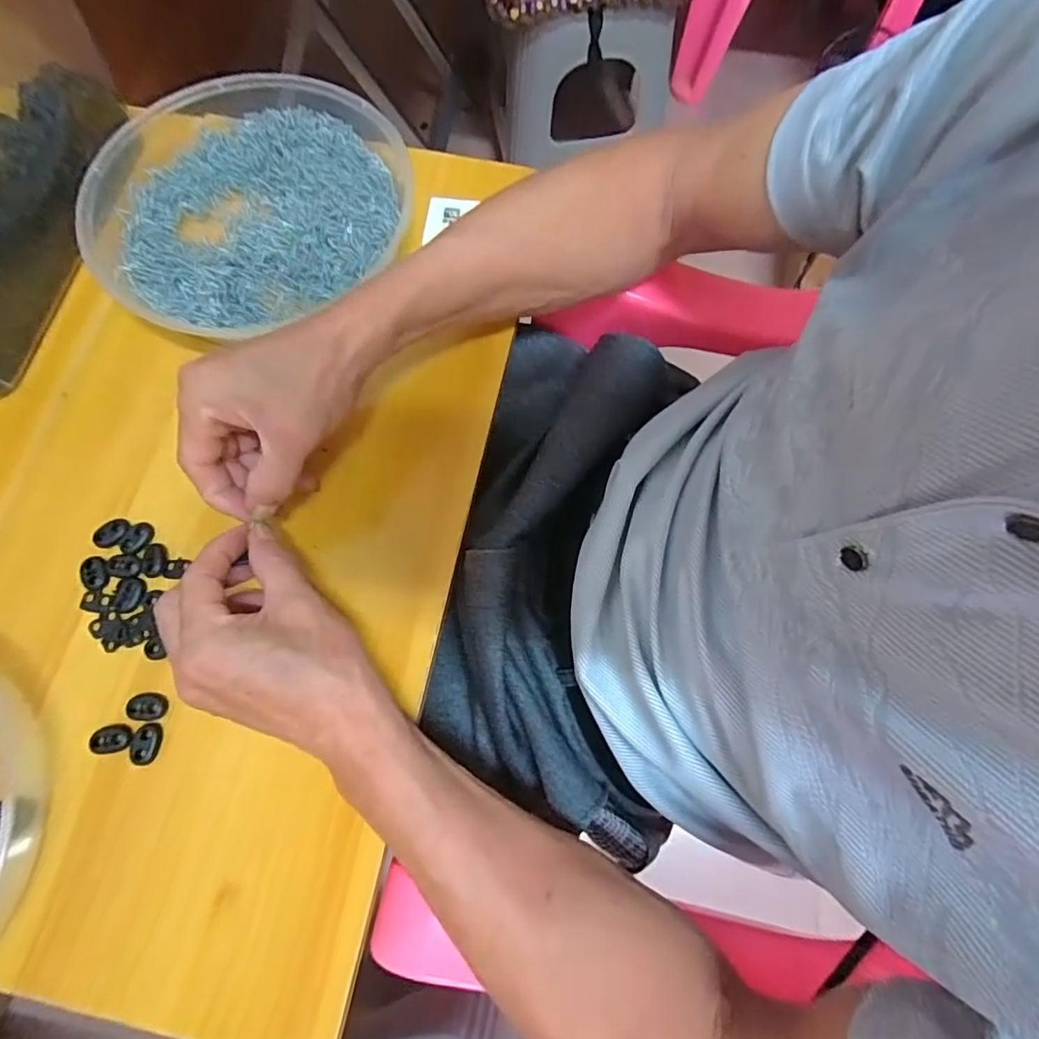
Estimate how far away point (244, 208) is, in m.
0.38
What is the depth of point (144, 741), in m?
0.31
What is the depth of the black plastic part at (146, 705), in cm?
31.7
